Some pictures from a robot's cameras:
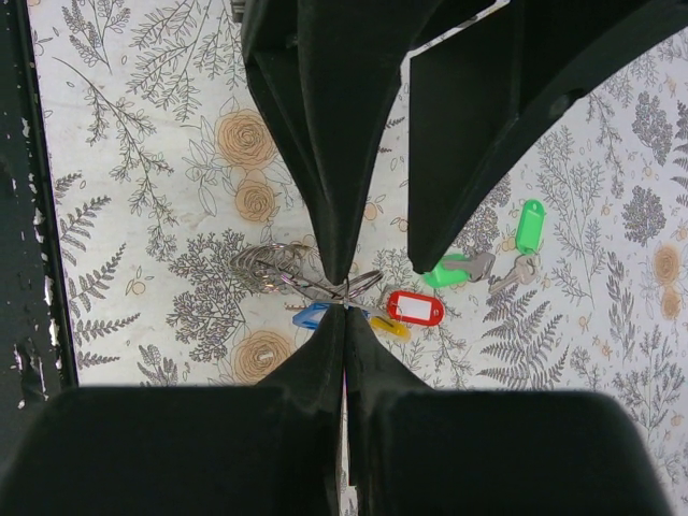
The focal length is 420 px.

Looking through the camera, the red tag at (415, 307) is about 31.4 cm away.
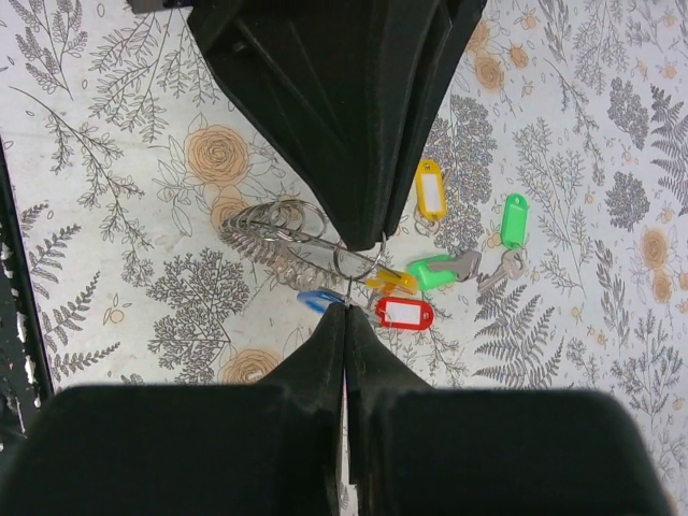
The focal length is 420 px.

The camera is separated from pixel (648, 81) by 42.7 cm.
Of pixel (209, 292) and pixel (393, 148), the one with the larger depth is pixel (209, 292).
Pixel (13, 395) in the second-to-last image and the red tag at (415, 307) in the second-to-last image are 25.3 cm apart.
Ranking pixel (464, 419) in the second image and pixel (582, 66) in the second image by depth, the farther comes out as pixel (582, 66) in the second image.
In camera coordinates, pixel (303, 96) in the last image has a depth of 11.3 cm.
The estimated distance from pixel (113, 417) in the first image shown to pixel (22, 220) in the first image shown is 25.9 cm.
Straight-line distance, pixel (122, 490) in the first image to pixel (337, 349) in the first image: 7.2 cm.
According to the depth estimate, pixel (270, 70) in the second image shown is 11.7 cm from the camera.
